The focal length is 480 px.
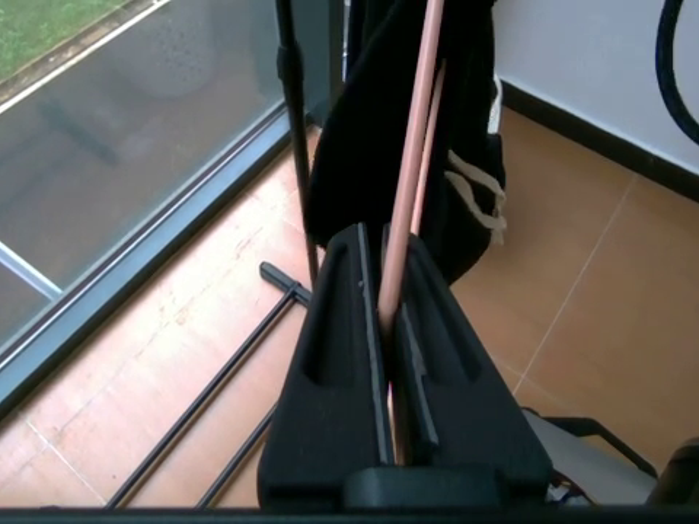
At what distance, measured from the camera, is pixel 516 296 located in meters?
1.316

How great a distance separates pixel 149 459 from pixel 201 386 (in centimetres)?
19.6

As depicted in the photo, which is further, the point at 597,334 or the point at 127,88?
the point at 597,334

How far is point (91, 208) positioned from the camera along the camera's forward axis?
3.763 feet

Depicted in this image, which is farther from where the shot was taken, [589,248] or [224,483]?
[589,248]

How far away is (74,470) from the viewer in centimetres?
105.9

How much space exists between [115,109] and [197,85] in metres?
0.241

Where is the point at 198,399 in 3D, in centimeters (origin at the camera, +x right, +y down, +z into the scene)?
(-36.3, 33.3, 113.7)

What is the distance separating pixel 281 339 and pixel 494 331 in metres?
0.561

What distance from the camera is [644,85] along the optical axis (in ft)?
4.327

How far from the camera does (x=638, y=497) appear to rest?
83.2 cm

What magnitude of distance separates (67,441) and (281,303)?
0.600 meters

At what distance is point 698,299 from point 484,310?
0.610m

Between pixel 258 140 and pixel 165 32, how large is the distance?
479 mm

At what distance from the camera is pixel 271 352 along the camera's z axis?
1.209 m

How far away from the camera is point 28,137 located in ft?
3.002

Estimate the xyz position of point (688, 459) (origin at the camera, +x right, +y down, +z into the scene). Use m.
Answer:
(0.276, 0.161, 0.386)

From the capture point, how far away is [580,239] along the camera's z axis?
1408 mm

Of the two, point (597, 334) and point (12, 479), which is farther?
point (597, 334)

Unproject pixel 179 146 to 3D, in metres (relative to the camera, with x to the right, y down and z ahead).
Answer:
(-0.463, -0.318, 1.286)

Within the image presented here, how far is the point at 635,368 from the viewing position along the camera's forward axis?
1.227m
